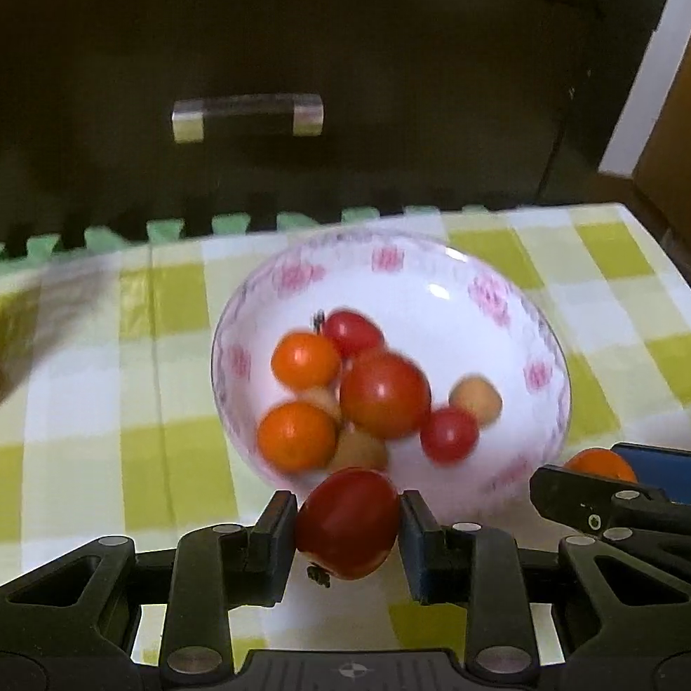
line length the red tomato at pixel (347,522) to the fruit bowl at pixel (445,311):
0.20 m
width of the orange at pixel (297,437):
0.03 m
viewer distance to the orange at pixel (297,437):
0.22 m
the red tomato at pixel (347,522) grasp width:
0.03 m
